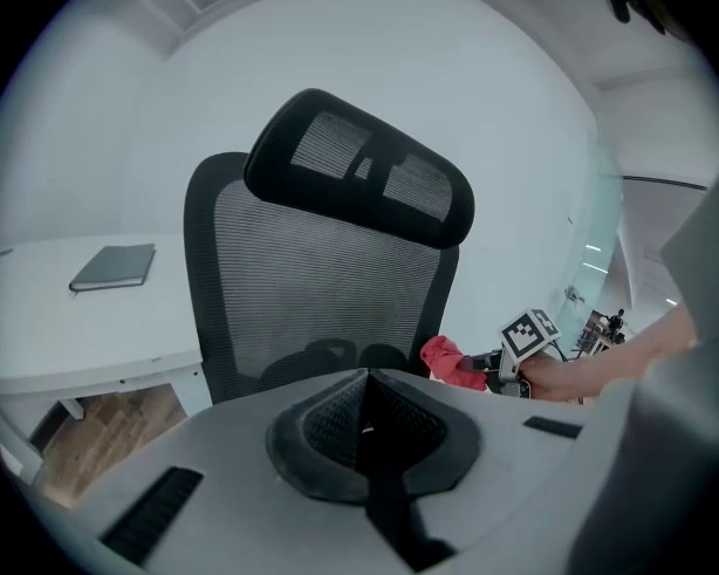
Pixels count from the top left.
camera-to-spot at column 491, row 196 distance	54.2 cm
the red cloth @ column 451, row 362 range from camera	32.2 cm
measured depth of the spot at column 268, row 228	22.7 cm
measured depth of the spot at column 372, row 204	25.6 cm
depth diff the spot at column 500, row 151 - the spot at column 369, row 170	24.5 cm
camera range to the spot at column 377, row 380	9.5 cm
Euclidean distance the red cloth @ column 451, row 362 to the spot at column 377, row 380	30.6 cm
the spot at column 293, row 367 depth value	25.8 cm
